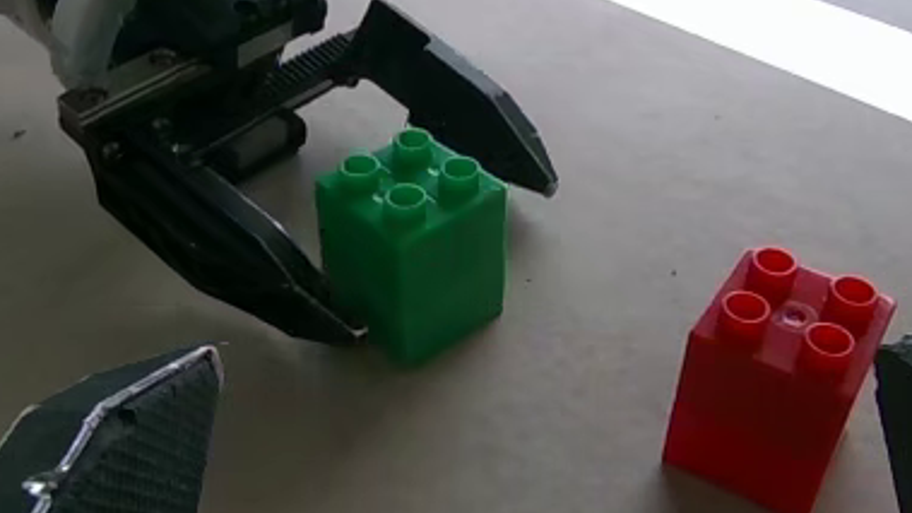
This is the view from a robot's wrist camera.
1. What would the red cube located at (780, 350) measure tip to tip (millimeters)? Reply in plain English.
The longest visible dimension of the red cube located at (780, 350) is 46mm.
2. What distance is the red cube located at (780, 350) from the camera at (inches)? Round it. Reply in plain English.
From the lens, the red cube located at (780, 350) is about 7in away.
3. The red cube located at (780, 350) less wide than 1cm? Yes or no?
no
